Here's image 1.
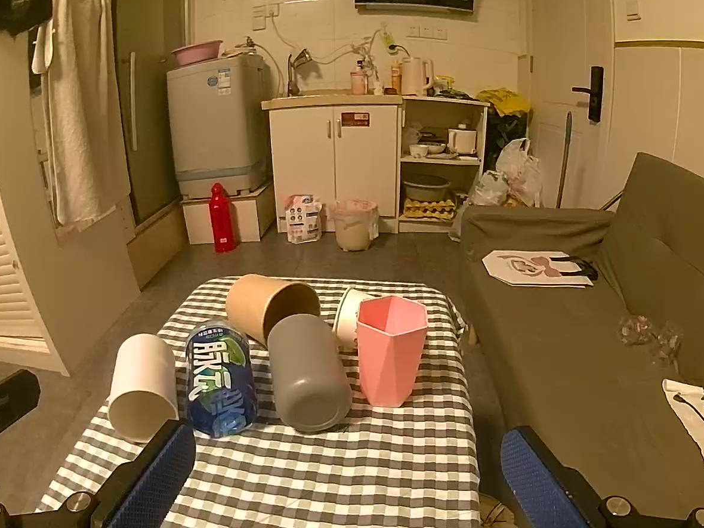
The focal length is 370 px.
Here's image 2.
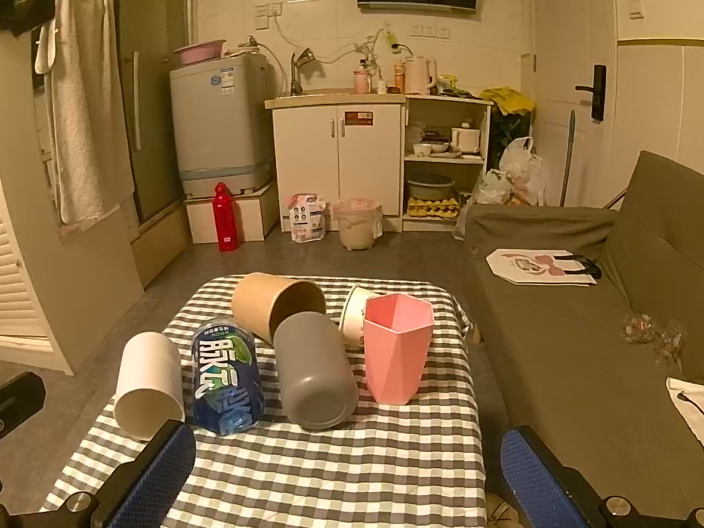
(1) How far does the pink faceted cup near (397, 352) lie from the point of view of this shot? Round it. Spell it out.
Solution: thirty-one centimetres
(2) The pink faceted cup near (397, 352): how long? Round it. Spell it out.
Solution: eleven centimetres
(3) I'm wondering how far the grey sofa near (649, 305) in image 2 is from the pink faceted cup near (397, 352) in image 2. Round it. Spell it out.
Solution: ninety-one centimetres
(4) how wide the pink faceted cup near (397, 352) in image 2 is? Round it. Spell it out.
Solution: six centimetres
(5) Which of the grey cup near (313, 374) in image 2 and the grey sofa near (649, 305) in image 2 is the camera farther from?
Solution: the grey sofa
